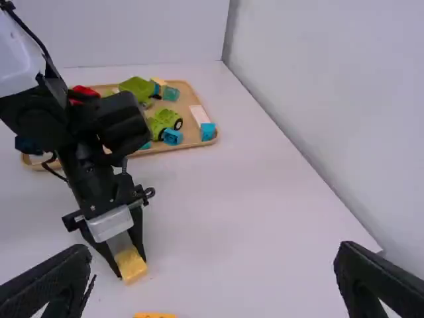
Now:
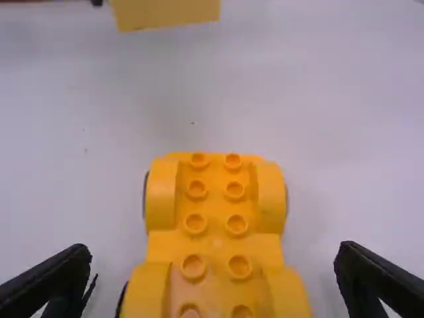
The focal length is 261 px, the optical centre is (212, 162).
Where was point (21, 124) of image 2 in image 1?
hidden
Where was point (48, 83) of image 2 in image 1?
hidden
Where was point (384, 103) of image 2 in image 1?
[249, 260]
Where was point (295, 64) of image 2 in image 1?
[209, 229]
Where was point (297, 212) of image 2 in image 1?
out of view
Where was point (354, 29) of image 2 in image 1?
[252, 192]
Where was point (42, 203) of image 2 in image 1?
out of view
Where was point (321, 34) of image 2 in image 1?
[231, 198]
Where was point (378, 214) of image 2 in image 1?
out of view
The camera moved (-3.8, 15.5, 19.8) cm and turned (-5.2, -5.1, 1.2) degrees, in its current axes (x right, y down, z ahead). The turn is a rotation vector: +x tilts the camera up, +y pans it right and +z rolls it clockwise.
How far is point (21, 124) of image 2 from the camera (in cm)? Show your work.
In image 1: hidden, so can't triangulate
Estimated depth ≈ 16.2 cm
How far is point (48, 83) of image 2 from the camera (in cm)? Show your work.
In image 1: hidden, so can't triangulate
Estimated depth ≈ 19.1 cm
